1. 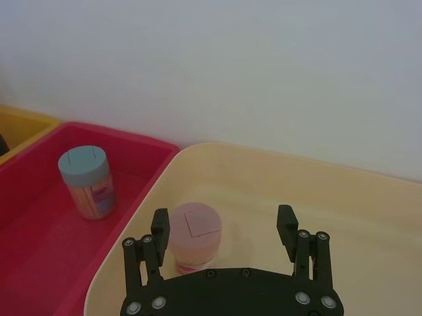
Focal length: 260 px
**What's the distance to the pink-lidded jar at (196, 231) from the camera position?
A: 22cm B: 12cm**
A

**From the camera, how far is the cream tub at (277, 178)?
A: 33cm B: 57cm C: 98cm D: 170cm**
A

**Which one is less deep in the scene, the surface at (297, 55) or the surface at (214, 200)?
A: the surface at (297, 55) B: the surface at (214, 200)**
A

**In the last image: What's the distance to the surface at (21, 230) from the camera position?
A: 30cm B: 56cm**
A

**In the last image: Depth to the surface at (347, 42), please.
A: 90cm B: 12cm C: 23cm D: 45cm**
C

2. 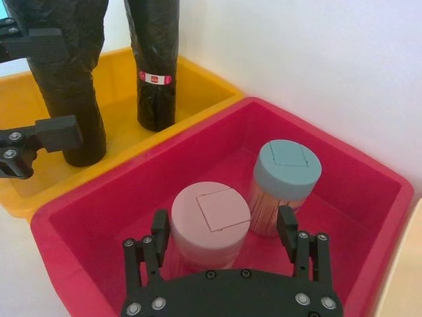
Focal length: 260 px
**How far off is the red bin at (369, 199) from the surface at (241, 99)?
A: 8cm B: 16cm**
B

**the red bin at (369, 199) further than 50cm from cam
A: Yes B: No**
B

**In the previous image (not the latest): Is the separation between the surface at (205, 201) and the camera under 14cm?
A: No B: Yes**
A

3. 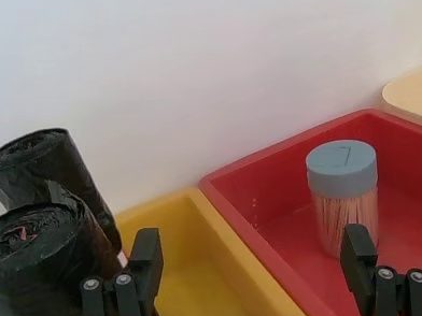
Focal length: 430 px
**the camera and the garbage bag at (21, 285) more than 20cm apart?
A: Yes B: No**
B

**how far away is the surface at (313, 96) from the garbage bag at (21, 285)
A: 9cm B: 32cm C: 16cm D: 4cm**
B

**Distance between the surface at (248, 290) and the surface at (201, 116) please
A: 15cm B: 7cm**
A

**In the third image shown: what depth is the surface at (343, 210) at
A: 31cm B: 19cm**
A

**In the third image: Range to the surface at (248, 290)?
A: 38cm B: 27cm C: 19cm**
B

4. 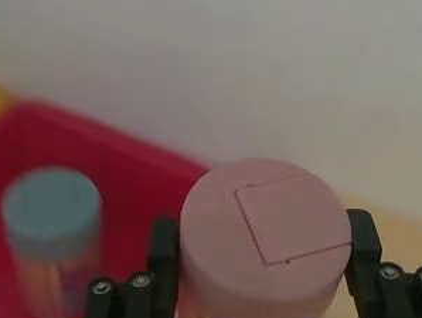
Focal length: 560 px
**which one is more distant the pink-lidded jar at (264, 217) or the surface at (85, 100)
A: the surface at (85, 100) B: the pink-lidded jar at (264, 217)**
A

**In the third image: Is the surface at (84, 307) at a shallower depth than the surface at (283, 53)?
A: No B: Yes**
B

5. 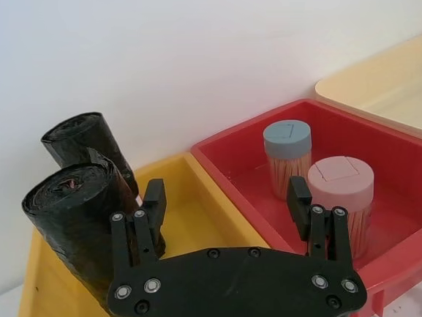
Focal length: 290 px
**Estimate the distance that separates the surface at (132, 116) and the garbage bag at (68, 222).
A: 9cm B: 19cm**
B

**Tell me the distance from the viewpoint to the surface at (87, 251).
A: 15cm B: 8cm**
A

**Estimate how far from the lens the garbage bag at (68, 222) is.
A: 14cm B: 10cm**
A

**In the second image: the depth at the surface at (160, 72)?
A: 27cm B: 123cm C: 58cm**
A

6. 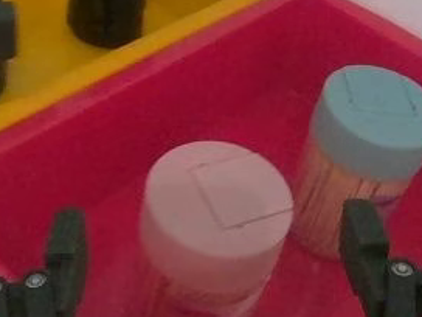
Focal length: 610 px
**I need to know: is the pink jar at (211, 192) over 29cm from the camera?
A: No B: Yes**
A

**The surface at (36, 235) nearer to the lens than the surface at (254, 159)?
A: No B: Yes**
A

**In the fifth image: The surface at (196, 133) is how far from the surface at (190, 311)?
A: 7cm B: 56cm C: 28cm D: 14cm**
C

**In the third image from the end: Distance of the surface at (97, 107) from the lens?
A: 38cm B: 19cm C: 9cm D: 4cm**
A

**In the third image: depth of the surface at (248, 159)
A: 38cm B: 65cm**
A

